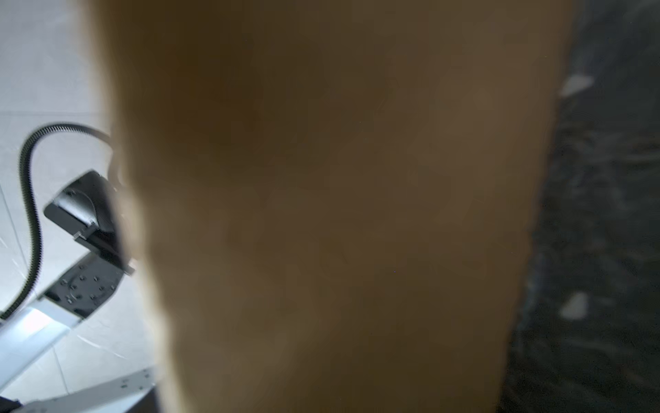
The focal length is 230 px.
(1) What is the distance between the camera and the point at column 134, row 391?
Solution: 37.5 centimeters
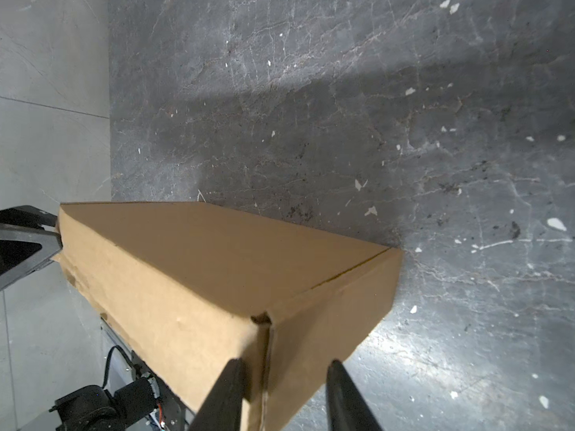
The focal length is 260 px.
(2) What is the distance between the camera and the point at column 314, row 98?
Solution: 25.4 centimeters
